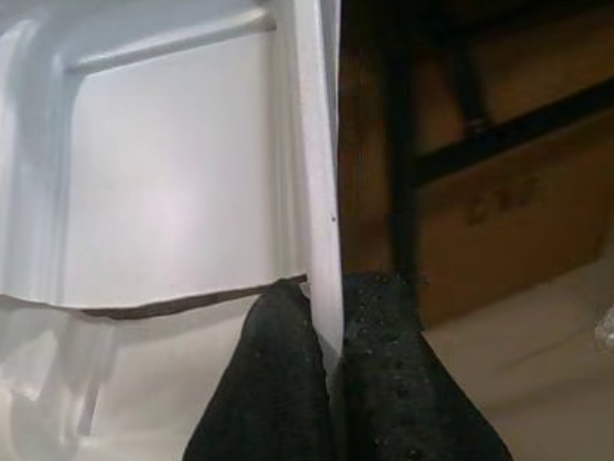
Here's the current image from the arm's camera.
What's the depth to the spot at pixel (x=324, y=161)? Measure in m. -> 0.09 m
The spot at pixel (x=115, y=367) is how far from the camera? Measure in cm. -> 14 cm
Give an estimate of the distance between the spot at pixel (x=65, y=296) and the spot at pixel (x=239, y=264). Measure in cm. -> 5 cm
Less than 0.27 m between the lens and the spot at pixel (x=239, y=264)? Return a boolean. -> True
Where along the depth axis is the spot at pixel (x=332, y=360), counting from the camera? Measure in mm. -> 76 mm
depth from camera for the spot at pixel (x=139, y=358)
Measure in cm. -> 14 cm
